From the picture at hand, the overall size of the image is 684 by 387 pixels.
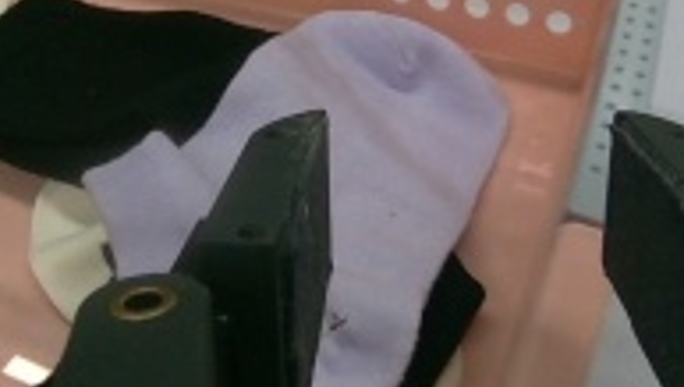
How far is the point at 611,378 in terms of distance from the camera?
20.1 cm

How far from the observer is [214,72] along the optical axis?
24.3cm

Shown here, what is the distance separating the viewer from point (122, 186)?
20.6 cm

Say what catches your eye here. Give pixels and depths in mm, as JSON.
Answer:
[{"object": "lilac sock", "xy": [388, 136], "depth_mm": 239}]

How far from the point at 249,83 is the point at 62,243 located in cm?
7.2

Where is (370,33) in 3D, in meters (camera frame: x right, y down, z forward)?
(0.010, -0.054, 0.257)

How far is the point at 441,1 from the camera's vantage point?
0.897 ft

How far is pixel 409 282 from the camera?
0.200m

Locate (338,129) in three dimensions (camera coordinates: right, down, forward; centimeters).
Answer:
(0.0, -2.0, 23.4)

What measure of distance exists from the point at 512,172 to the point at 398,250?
0.059 metres

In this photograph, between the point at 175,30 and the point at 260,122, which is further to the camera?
the point at 175,30

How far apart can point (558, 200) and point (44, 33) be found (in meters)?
0.181

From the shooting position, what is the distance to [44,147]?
238mm

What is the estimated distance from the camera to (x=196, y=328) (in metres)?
0.067

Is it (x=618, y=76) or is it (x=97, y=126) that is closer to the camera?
(x=618, y=76)

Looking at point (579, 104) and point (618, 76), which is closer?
point (618, 76)

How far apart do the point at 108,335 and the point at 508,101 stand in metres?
0.217

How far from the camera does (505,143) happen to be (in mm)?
255
